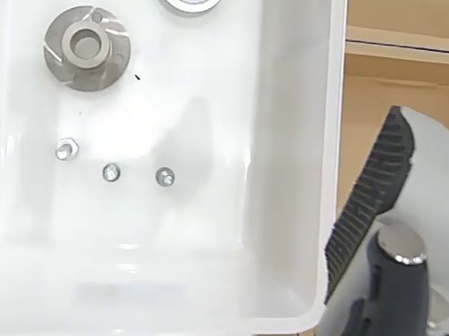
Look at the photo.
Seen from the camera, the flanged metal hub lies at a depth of 27.2 cm.
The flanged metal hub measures 5.5 cm across.
